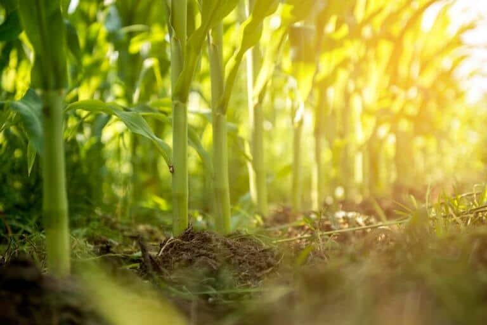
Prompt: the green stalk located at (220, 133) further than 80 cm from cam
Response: Yes

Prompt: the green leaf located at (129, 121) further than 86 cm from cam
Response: Yes

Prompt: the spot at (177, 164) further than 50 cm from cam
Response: Yes

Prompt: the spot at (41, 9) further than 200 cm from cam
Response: No

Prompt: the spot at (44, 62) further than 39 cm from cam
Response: Yes

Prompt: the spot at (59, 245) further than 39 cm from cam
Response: Yes

